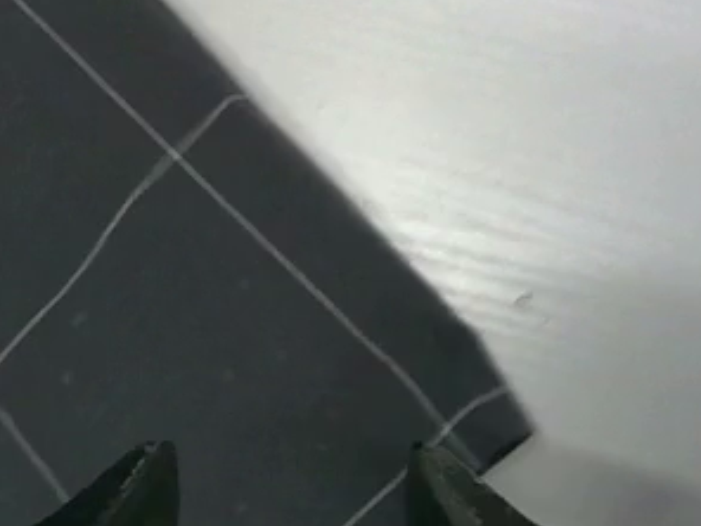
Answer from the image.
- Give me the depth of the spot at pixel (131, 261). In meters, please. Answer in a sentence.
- From the lens, the spot at pixel (131, 261) is about 0.24 meters away.
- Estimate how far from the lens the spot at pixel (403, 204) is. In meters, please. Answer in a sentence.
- The z-distance from the camera to the spot at pixel (403, 204) is 0.23 meters.
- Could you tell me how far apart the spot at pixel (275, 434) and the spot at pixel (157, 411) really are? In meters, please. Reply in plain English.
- Straight-line distance, the spot at pixel (275, 434) to the spot at pixel (157, 411): 0.03 meters.
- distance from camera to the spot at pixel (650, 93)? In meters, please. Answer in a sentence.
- From the viewpoint of this photo, the spot at pixel (650, 93) is 0.22 meters away.
